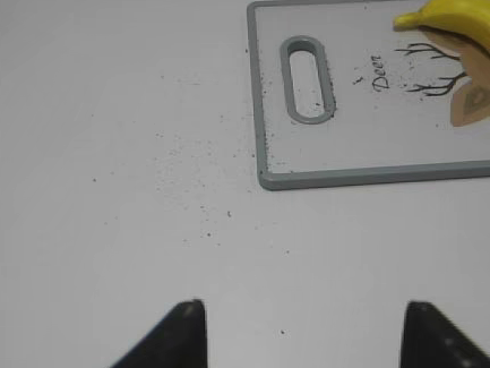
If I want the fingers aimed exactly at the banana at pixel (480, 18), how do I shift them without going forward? right by 15.4 cm and up by 4.7 cm
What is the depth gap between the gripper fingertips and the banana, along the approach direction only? 39.9 cm
